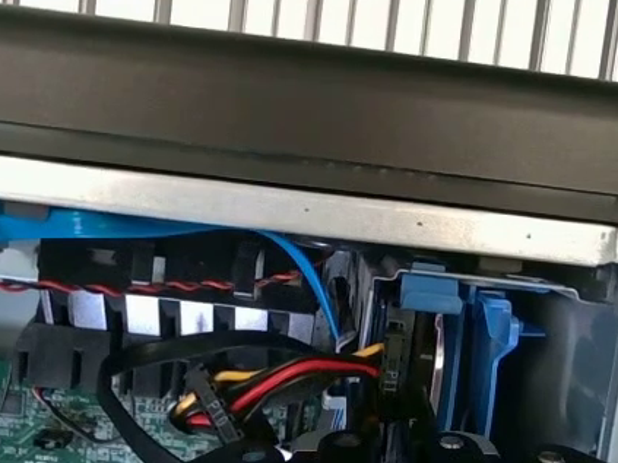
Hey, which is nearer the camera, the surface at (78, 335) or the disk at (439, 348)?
The disk at (439, 348)
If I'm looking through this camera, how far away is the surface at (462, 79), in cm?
Around 14.1 cm
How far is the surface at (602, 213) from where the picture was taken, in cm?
Around 13.9 cm
